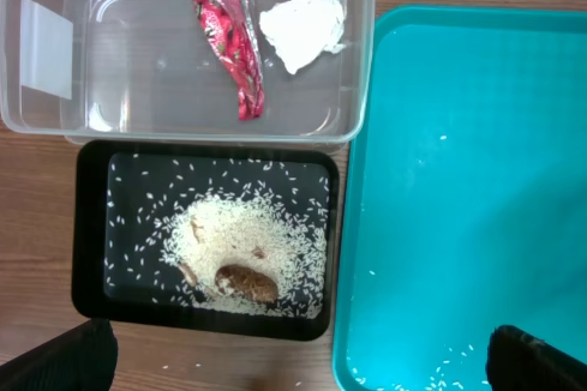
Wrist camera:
Please find the distance between the black tray at (119, 302) and the gripper's fingertips.
(A) 26.1 centimeters (B) 40.3 centimeters
(B)
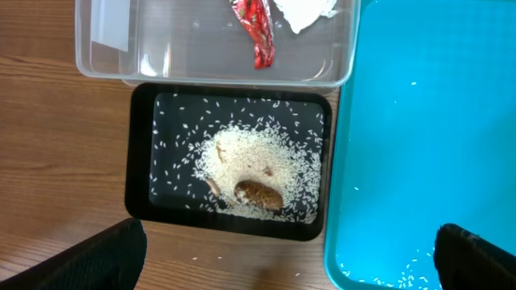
Please find the distance between the black tray at (173, 208) and the gripper's fingertips.
(A) 74.7 centimeters (B) 20.7 centimeters (C) 39.3 centimeters
(C)
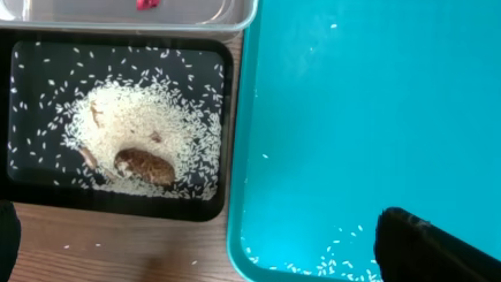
Please find the distance between the black tray at (17, 180) and the gripper's fingertips.
(A) 58.9 centimeters (B) 28.1 centimeters (C) 40.7 centimeters
(C)
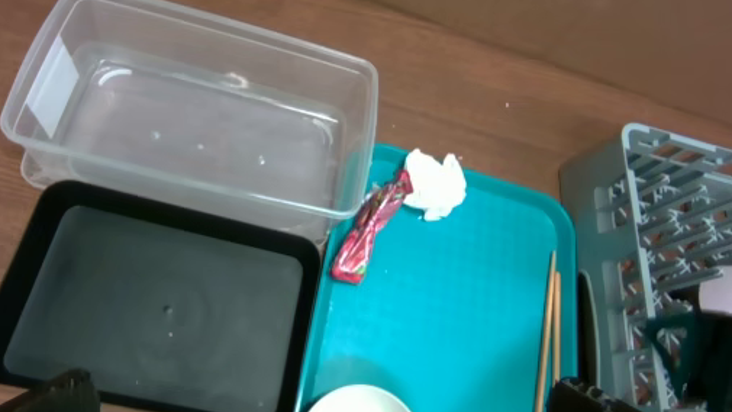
Please find the distance between the red wrapper at (354, 257) and the gripper's fingertips.
(A) 40.4 centimeters (B) 73.9 centimeters
(A)
